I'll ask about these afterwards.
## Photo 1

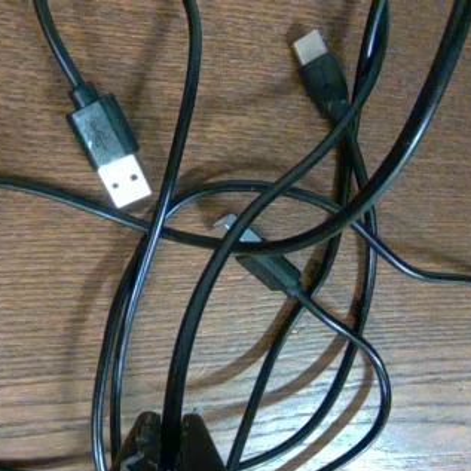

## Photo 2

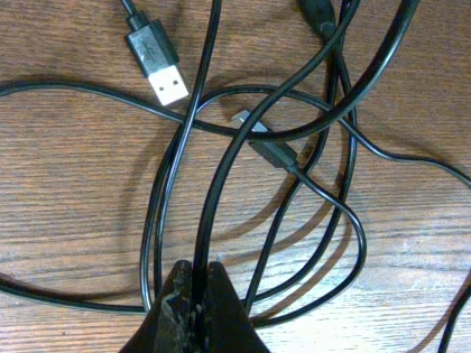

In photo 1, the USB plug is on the left.
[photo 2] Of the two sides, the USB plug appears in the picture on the left.
